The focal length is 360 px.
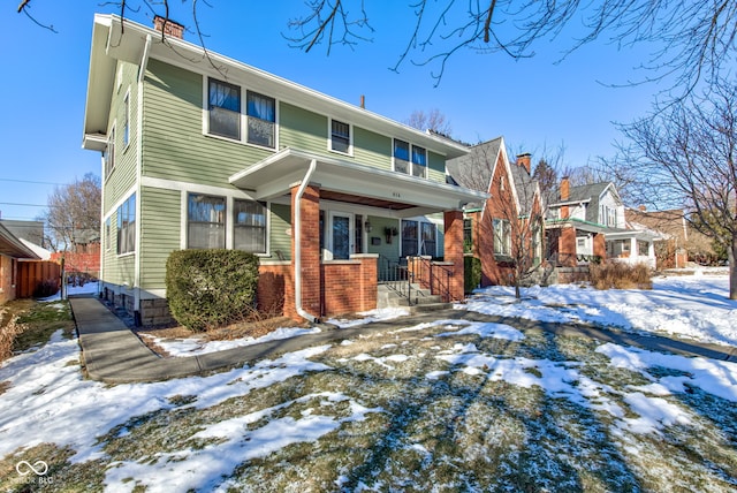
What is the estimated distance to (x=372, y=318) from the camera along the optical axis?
313 inches

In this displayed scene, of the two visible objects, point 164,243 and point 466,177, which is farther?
point 466,177

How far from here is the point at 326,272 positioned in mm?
8250

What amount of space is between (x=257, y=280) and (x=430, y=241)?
877cm

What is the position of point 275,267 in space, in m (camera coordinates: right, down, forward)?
(-2.11, 0.49, 8.21)

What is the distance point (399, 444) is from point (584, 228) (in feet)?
70.2

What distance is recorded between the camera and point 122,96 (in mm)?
9812

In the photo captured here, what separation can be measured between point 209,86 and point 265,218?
3388 mm

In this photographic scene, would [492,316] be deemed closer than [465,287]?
Yes

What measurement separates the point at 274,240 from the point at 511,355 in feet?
21.6

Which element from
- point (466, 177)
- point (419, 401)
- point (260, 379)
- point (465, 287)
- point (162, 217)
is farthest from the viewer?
point (466, 177)

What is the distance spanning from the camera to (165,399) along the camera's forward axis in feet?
12.4

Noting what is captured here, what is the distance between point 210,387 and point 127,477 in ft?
5.63

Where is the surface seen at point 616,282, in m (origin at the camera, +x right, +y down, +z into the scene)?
(9.21, 1.35, 13.37)

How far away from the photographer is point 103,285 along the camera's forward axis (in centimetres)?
1309

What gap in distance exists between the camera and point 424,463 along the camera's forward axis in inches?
97.5

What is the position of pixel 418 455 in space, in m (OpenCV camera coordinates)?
(0.36, 1.49, 2.57)

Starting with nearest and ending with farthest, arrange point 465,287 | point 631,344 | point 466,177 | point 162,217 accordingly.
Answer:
1. point 631,344
2. point 162,217
3. point 465,287
4. point 466,177

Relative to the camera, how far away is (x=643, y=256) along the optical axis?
2733 cm

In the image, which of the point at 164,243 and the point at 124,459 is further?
the point at 164,243

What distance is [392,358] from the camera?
16.3 feet

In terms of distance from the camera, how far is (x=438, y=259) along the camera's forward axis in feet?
43.9

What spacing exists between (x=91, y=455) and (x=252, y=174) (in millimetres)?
6294
